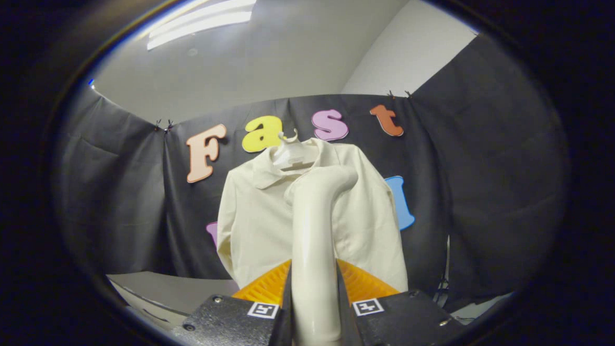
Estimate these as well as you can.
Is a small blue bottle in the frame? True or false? false
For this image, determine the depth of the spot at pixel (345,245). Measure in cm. 34.8
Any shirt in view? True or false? true
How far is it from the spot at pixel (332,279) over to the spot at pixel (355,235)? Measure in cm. 29.8
